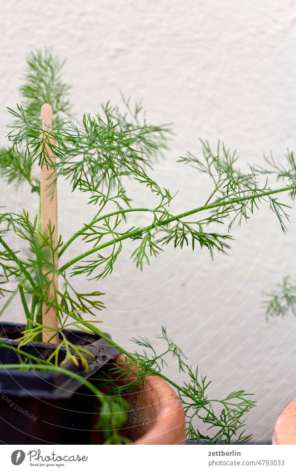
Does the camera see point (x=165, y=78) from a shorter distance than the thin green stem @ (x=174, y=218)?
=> Nope.
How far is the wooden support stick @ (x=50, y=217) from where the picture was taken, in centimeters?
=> 37.4 centimeters.
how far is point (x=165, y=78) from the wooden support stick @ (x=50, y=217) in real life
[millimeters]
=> 164 millimeters.
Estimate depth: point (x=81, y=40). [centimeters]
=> 48.6 centimeters.
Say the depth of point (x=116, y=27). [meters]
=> 0.486 meters.
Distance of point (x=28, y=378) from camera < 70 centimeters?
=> Yep.
